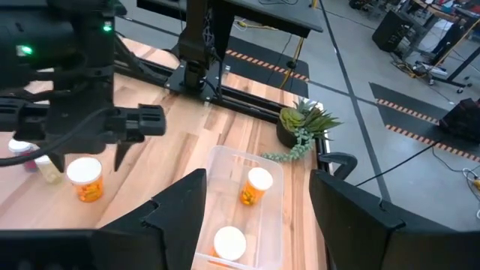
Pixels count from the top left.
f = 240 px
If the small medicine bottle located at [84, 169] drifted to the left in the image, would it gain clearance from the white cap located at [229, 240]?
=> Yes
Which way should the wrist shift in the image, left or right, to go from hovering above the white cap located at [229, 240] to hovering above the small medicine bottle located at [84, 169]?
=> Left
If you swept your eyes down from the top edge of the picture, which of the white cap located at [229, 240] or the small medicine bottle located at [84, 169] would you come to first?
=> The small medicine bottle
